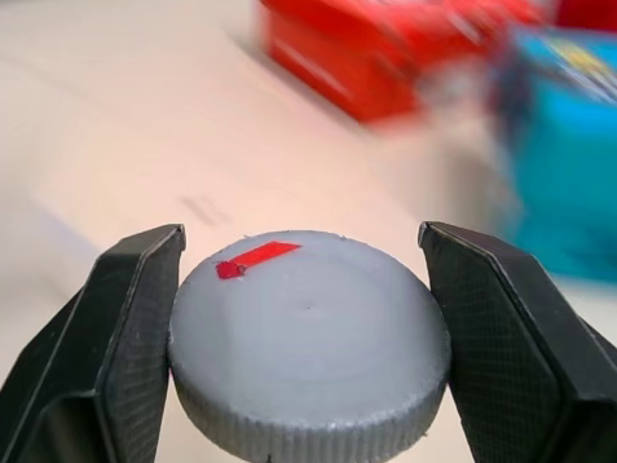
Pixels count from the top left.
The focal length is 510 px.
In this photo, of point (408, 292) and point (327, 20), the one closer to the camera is point (408, 292).
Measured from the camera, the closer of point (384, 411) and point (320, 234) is point (384, 411).
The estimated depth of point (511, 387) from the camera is 6.7 centimeters.
